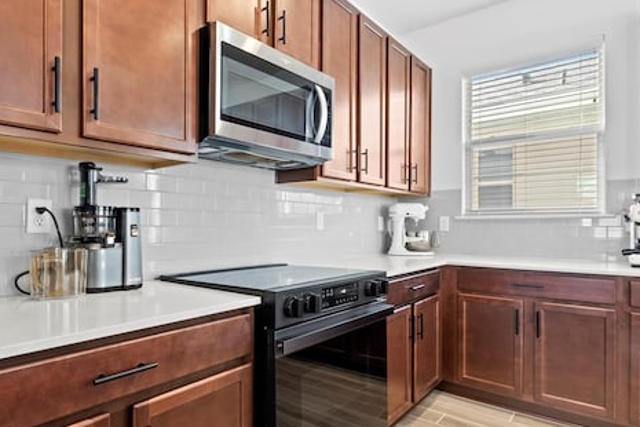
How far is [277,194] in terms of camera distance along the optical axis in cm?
248

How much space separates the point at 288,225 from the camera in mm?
2568

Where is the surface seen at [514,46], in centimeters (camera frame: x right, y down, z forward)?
(144, -125, 339)

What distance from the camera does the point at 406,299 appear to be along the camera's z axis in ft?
7.93

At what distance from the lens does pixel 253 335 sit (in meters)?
1.42

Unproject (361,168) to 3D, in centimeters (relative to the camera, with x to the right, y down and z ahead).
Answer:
(25, -28, 269)

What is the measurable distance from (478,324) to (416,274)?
630mm

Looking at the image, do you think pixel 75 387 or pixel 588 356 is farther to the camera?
pixel 588 356

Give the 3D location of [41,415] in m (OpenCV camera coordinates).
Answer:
(-0.59, 0.43, 0.86)

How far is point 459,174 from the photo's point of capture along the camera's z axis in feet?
11.8

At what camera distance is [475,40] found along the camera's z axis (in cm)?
354

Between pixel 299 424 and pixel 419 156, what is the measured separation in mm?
2452

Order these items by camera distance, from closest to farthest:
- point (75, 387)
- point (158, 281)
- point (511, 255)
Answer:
point (75, 387) → point (158, 281) → point (511, 255)

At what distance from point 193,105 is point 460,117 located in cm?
260

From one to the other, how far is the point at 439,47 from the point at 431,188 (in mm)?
1169

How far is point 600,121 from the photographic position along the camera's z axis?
3.09m

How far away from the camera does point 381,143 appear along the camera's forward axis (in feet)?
9.66

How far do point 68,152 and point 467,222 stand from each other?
2.96 m

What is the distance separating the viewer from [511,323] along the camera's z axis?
8.91ft

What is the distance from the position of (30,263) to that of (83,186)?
0.32 m

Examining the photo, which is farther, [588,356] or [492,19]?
[492,19]

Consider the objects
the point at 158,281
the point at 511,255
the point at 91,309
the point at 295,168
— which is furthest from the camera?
the point at 511,255

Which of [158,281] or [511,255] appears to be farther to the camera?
[511,255]
